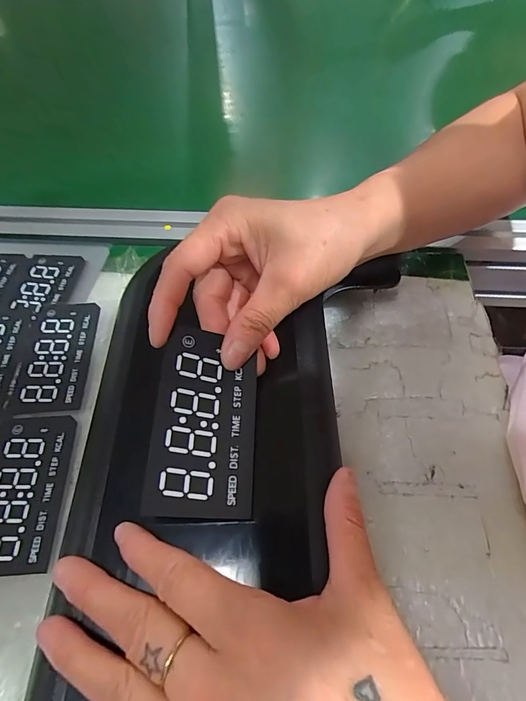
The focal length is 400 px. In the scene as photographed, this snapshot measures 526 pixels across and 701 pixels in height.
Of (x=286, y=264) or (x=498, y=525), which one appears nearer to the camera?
(x=286, y=264)

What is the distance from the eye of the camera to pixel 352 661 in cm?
13.2

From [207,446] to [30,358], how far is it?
6.98 inches

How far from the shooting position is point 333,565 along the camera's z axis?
0.166 meters

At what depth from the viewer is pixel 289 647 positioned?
13.2cm

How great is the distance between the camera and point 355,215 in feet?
0.709

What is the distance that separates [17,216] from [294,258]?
33.6 centimetres

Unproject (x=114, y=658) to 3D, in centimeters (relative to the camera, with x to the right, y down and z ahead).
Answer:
(-5.4, 11.4, 15.0)

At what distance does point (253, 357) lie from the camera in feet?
0.715

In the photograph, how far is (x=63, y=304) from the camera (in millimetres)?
319

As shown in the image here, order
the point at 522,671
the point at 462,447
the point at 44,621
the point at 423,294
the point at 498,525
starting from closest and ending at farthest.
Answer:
the point at 44,621
the point at 522,671
the point at 498,525
the point at 462,447
the point at 423,294

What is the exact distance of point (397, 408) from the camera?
10.33 inches

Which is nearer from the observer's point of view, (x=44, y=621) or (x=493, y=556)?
(x=44, y=621)

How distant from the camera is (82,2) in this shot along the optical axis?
75.6cm

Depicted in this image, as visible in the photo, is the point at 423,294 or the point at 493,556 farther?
the point at 423,294

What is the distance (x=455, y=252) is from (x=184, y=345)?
27.3 cm

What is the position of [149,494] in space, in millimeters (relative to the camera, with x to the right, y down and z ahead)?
(-50, 64, 179)

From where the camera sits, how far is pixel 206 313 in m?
0.220

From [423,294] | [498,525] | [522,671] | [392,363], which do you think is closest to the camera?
[522,671]

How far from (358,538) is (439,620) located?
82mm

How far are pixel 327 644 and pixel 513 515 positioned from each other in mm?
155

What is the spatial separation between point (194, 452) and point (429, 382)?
0.168 metres

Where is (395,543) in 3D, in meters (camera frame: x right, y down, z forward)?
(0.075, 0.109, 0.224)
